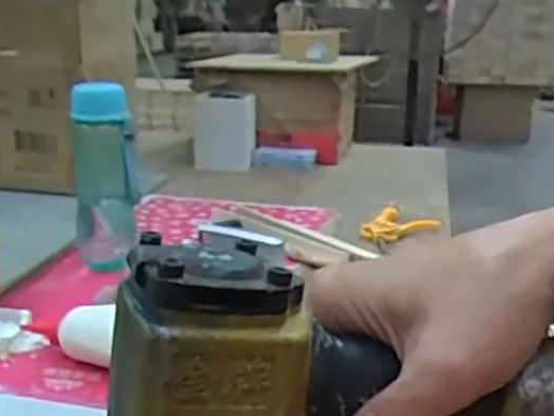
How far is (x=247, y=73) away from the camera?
145.9cm

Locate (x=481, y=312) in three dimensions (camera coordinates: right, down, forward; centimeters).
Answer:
(7.0, 3.6, 24.6)

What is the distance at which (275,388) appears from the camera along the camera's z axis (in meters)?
0.23

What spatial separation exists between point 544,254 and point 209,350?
12.7 centimetres

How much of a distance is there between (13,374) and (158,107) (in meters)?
1.99

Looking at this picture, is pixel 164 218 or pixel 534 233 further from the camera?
pixel 164 218

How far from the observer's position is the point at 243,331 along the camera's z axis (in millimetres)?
221

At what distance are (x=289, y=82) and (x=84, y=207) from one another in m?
0.66

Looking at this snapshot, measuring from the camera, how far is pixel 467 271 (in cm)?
25.6

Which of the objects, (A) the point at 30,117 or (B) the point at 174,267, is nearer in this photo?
(B) the point at 174,267

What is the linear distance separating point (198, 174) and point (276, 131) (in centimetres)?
19.9

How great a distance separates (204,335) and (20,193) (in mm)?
1078

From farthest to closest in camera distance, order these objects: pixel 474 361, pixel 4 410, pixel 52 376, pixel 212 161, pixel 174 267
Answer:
pixel 212 161 → pixel 52 376 → pixel 4 410 → pixel 474 361 → pixel 174 267

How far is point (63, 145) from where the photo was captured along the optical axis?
115.6cm

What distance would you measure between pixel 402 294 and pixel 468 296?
0.02 metres

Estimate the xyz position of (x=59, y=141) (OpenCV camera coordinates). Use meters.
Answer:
(-0.359, -0.110, 1.156)

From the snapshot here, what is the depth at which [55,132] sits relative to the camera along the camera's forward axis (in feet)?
3.97

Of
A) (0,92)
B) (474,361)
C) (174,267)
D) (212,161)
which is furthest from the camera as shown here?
(212,161)

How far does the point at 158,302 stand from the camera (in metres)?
0.21

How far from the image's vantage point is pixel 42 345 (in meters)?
0.71

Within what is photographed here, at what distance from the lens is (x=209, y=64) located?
150.0 centimetres

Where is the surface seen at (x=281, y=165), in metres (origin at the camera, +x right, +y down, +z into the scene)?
(0.010, -0.087, 1.461)

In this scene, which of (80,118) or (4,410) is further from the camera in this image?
(80,118)
